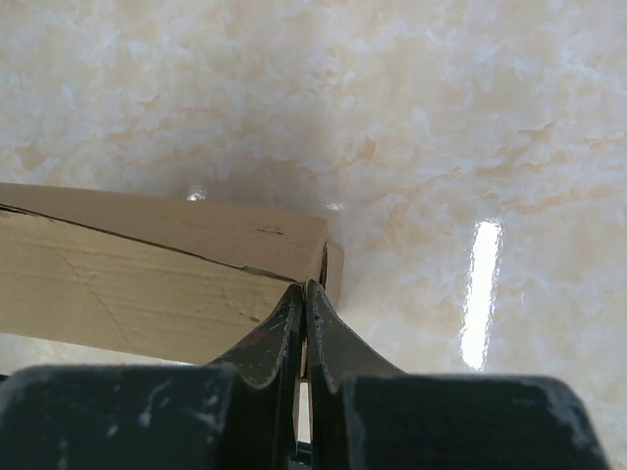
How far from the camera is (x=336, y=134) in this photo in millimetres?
345

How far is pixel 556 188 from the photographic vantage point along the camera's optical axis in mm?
314

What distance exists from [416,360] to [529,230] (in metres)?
0.146

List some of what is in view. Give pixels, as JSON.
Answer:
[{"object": "cardboard edge there", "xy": [305, 289]}]

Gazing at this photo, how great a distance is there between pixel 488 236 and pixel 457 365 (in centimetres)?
11.4

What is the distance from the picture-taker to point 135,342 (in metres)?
0.184

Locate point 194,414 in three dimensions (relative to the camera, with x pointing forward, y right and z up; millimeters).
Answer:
(31, -10, -14)

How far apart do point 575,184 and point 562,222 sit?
0.032m

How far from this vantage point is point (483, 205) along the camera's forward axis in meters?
0.325

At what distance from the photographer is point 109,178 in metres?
0.390

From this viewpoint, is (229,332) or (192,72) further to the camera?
(192,72)

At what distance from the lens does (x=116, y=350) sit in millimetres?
187

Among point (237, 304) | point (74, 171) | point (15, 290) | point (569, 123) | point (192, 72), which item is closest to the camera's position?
point (237, 304)

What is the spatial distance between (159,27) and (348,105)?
0.655 ft

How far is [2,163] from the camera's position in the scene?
413mm

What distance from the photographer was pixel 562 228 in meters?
0.315

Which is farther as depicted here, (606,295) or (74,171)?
(74,171)

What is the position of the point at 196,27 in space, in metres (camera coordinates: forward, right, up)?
(0.365, -0.110, 0.195)
